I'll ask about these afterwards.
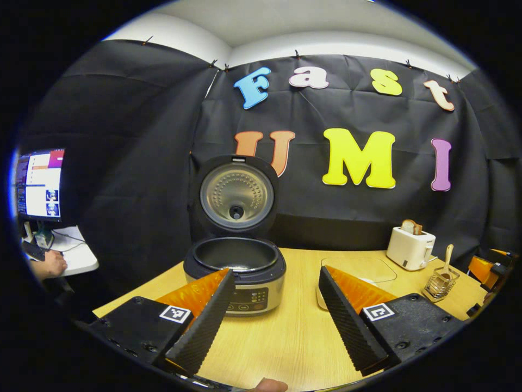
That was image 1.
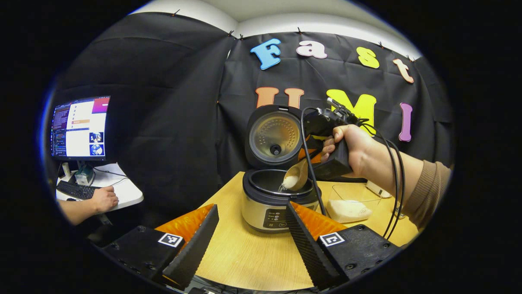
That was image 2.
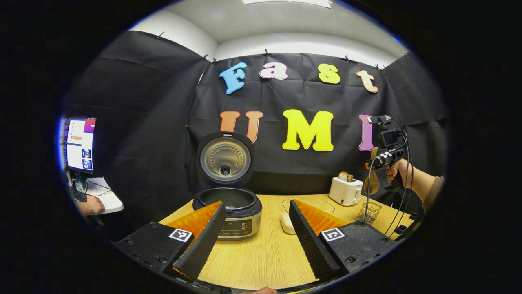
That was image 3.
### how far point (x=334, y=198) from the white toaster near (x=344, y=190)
11.4 cm.

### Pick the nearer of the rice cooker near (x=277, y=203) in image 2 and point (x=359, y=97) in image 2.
The rice cooker near (x=277, y=203) in image 2.

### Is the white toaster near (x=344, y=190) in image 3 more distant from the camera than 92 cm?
No.

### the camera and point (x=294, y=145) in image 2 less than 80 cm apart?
Yes.

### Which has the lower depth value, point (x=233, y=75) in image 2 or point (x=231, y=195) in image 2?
Point (x=231, y=195) in image 2.

